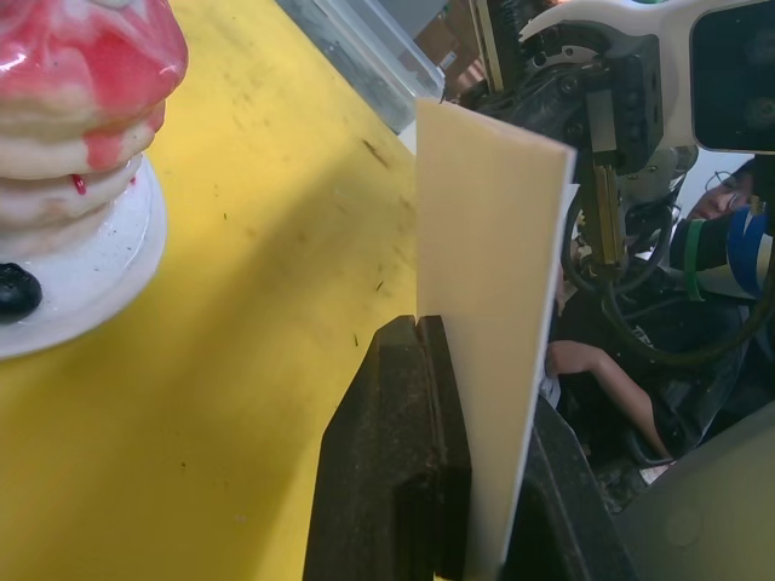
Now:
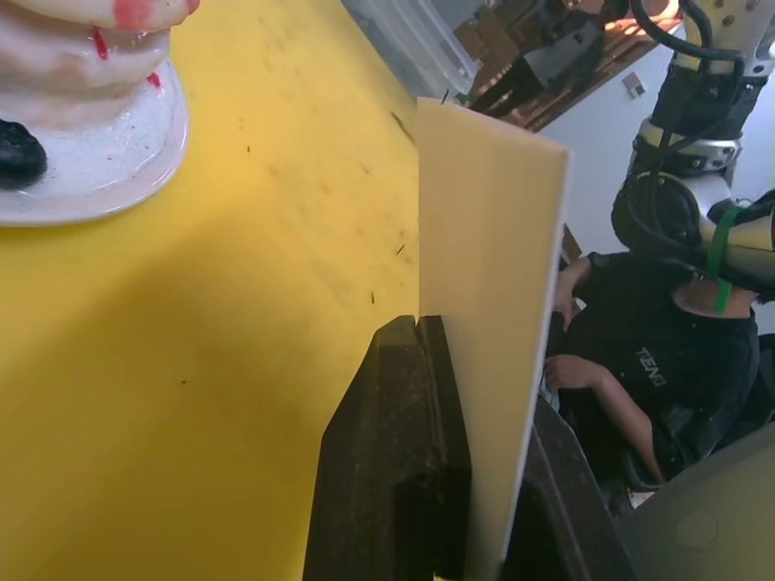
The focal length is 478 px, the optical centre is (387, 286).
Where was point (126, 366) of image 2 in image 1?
[131, 460]
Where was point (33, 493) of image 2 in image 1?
out of view
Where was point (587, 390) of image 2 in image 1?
[586, 373]
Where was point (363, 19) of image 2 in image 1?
[329, 44]
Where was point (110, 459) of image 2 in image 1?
[125, 550]
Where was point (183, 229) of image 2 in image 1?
[170, 315]
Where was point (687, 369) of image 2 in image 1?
[681, 344]
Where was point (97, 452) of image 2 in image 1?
[113, 546]
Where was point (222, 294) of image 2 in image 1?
[211, 371]
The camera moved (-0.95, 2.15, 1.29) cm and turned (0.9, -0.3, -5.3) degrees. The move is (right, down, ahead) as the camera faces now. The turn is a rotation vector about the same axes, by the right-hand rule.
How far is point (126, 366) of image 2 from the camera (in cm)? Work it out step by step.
In image 1: (131, 460)
Lens distortion: small
Corrected for the turn = (131, 460) rotated by (-0.9, 0.3, 5.3) degrees = (117, 444)
Shift in y = 444 - 366 = 78 px
Pixels from centre = 444 - 286 = 158 px
Depth = (focal length · move down - pixels from centre · move ahead) / shift = (478 · 2.15 - 158 · 1.29) / 78 = (1027.7 - 203.82) / 78 = 823.88 / 78 = 10.6 cm
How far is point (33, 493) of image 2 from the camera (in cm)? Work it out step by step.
In image 1: out of view, so can't triangulate
Depth by eye ≈ 8.0 cm
